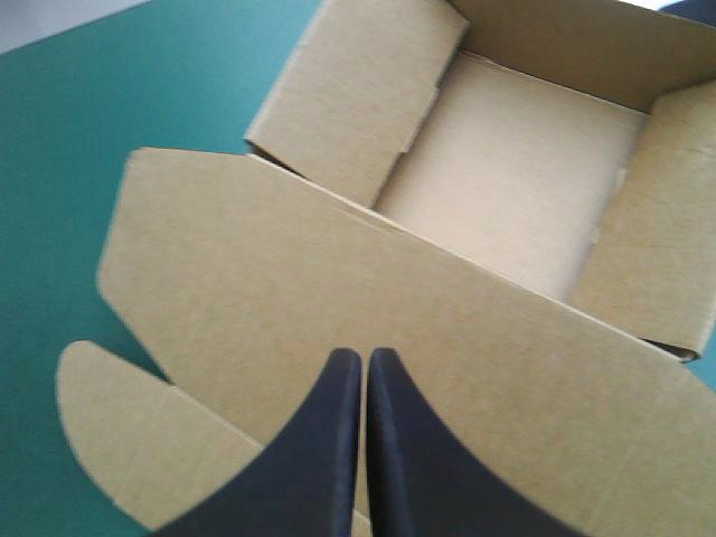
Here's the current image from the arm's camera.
How far into the scene is the spot at pixel [17, 121], counting from the camera, in millimetres?
548 millimeters
Compute the depth of the spot at pixel [528, 107] in camera coordinates. In millimetres, please.
443 millimeters
what is distance between the spot at pixel [30, 299] and the spot at pixel [555, 270]
In millimetres, please.
433 millimeters
Depth ordering question: the spot at pixel [177, 93] in front of the spot at pixel [344, 521] relative to the camera? Return a boolean.
false
